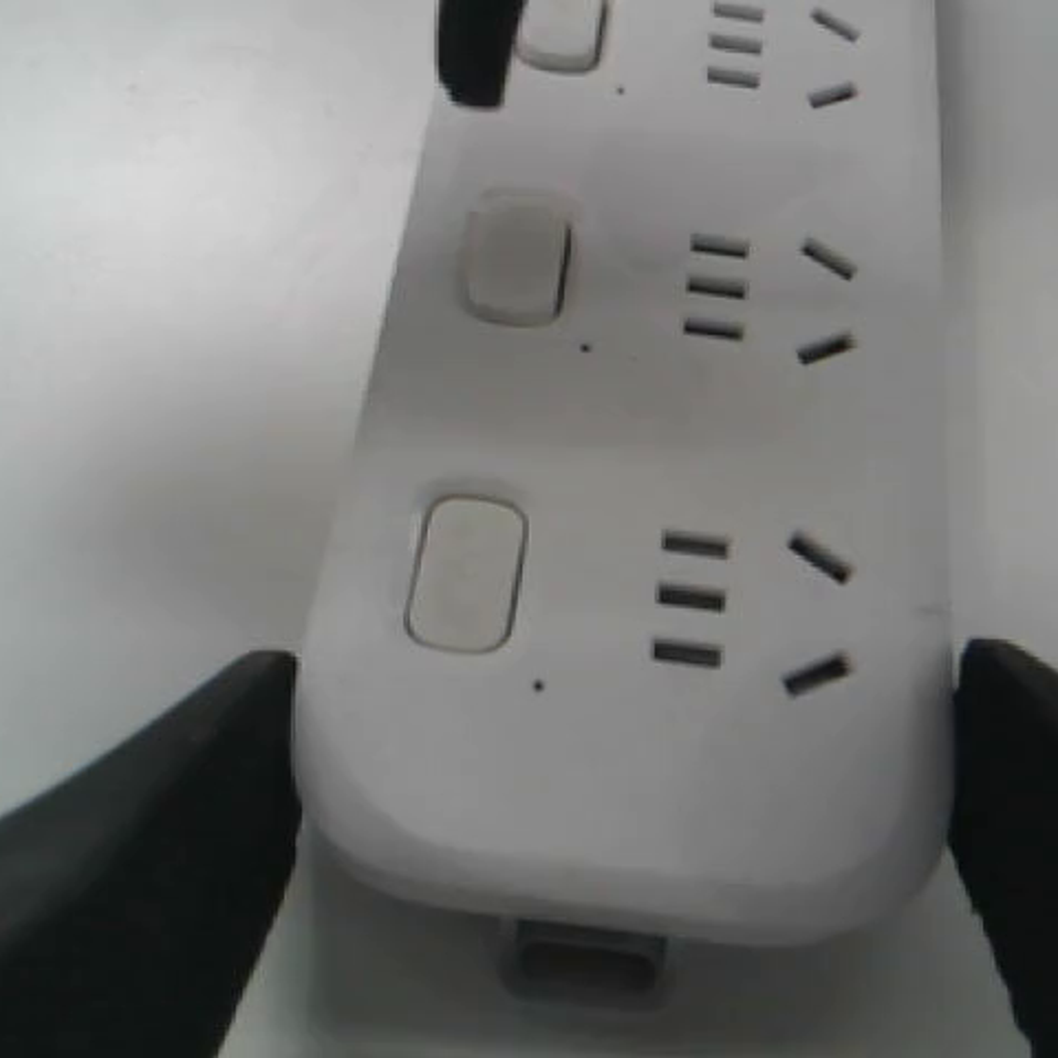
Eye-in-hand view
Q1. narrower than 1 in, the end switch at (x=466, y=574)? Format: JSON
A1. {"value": true}

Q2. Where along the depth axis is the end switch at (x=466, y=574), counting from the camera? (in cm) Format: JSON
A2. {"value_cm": 11.6}

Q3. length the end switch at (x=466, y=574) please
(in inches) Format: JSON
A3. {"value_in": 0.7}

